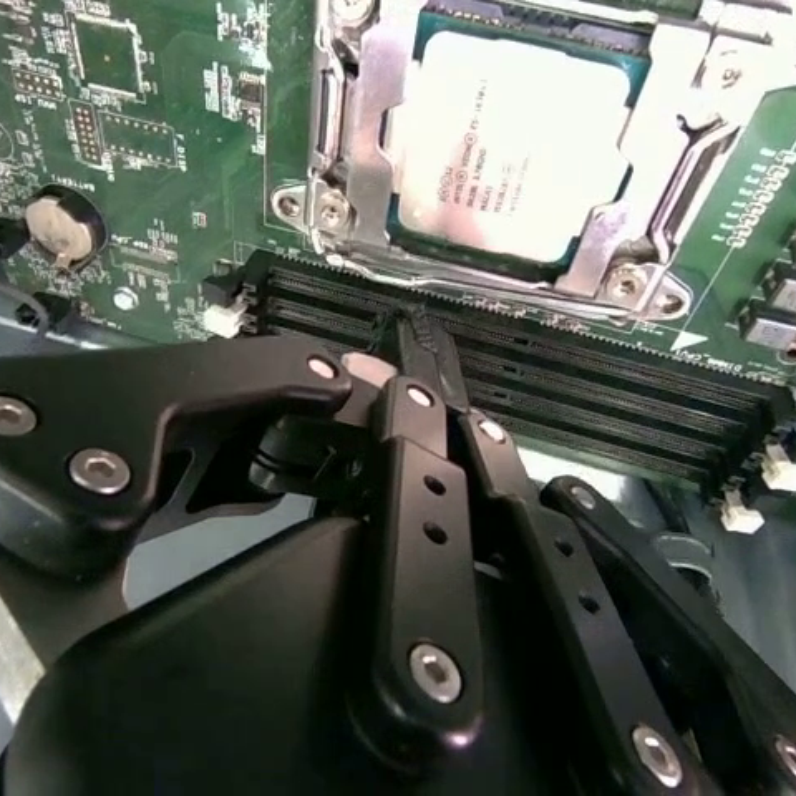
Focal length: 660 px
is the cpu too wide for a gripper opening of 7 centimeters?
Nope

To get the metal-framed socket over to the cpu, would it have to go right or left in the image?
Right

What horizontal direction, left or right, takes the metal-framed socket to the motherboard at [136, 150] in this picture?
Left

